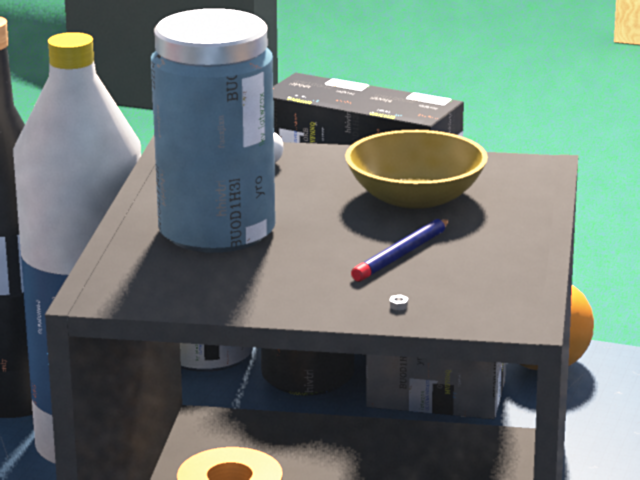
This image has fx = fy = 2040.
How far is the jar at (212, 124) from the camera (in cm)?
125.9
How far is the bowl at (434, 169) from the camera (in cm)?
131.4
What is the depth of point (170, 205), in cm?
126.0
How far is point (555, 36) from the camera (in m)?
4.283
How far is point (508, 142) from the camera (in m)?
3.736
